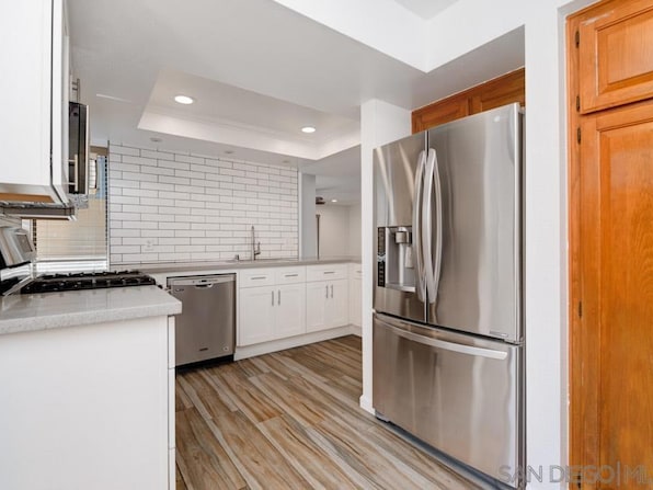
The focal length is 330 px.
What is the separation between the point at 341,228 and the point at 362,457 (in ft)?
27.0

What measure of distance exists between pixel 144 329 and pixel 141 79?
170 cm

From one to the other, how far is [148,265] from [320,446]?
7.63ft

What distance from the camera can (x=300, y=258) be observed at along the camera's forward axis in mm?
4560

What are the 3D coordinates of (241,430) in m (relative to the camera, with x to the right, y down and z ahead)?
(-0.54, 1.17, 2.07)

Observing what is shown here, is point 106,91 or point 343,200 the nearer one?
point 106,91

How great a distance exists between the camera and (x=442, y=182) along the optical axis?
5.75ft

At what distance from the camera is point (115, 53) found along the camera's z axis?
1806 mm

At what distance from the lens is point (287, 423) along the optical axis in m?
2.14

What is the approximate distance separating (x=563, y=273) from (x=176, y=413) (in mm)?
2448

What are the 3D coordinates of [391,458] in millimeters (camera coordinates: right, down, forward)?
(357, 1171, 1801)

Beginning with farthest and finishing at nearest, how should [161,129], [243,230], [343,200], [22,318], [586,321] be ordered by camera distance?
1. [343,200]
2. [243,230]
3. [161,129]
4. [586,321]
5. [22,318]

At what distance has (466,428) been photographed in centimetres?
164

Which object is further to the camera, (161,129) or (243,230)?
(243,230)

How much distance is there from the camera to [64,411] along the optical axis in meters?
1.09

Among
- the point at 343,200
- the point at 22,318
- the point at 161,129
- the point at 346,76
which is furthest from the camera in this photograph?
the point at 343,200

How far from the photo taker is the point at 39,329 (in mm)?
1023

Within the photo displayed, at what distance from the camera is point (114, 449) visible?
3.84 ft

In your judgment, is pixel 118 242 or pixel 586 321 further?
pixel 118 242

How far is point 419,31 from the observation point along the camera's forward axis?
1.96 meters

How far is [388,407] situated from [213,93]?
9.19ft

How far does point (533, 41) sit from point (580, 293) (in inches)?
45.9

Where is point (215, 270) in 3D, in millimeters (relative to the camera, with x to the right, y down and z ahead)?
(-1061, 240, 3126)
